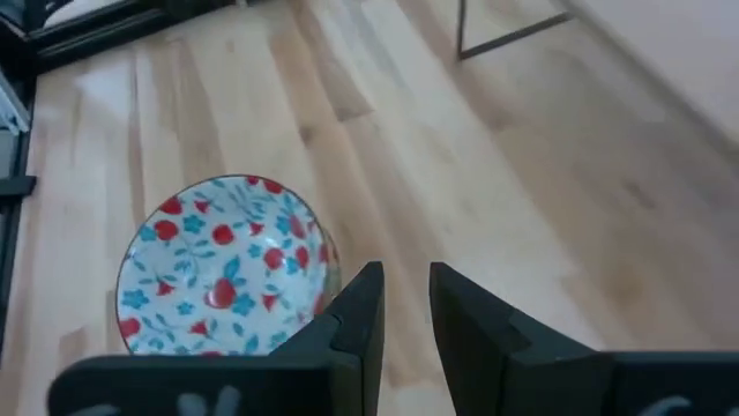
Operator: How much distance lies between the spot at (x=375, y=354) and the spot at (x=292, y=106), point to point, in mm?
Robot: I'd say 388 millimetres.
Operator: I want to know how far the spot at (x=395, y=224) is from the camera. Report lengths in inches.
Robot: Roughly 13.4 inches.
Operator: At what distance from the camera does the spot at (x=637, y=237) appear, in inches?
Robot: Roughly 11.9 inches.
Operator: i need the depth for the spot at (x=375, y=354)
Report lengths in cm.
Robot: Maybe 7.6 centimetres.
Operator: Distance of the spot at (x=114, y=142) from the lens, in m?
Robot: Its depth is about 0.440 metres.
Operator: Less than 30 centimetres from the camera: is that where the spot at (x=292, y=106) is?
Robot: No.
